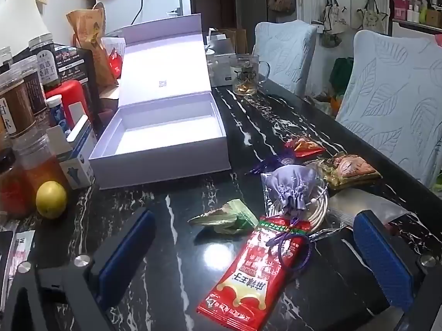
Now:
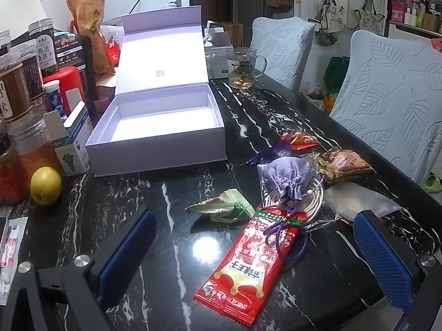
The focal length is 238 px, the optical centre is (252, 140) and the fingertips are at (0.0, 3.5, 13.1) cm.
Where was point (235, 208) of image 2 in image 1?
[238, 219]
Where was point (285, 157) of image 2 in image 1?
[288, 165]
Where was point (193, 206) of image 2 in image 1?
[196, 218]
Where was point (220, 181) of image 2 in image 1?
[224, 191]
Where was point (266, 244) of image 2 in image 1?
[269, 255]
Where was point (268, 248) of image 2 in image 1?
[271, 259]
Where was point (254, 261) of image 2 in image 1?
[257, 273]
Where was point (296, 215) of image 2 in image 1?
[299, 225]
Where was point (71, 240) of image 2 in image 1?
[77, 253]
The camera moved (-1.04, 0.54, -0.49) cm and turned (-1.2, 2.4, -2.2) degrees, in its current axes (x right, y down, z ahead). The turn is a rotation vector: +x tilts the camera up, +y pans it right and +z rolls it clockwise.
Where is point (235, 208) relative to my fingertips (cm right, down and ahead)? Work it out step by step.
Match in image 1: (238, 219)
Lens distortion: small
With the camera's turn undone = (238, 219) rotated by (1.2, -2.4, 2.2) degrees = (225, 213)
Parallax in x = 225 − 235 = -10 px
Pixels from centre = 225 − 252 = -27 px
Depth = (focal length × move right − pixels from centre × move ahead) ÷ parallax = (238 × (-1.04) − (-27) × (-0.49)) ÷ (-10) = (-247.52 − 13.23) ÷ (-10) = -260.75 ÷ (-10) = 26.1 cm
Right of the camera ≈ -1.8 cm
Down from the camera ≈ 7.7 cm
From the fingertips = (right, down, depth) − fingertips = (-1.8, 7.7, 26.1) − (0.0, 3.5, 13.1) = (-1.8, 4.2, 13.0) cm
Would closing now pinch that exact spot? no
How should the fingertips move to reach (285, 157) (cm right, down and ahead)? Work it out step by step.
Match in image 1: (288, 165)
Lens distortion: small
With the camera's turn undone = (288, 165) rotated by (1.2, -2.4, 2.2) degrees = (277, 161)
Parallax in x = 277 − 285 = -8 px, too small to triangulate
Depth ≈ 29.6 cm
Right of the camera = (x − centre x) × depth ÷ focal length = (285 − 252) × 29.6 ÷ 238 = 4.1 cm
Down from the camera = (y − centre y) × depth ÷ focal length = (157 − 140) × 29.6 ÷ 238 = 2.1 cm
From the fingertips = (right, down, depth) − fingertips = (4.1, 2.1, 29.6) − (0.0, 3.5, 13.1) = (4.1, -1.4, 16.5) cm
Would closing now pinch that exact spot? no
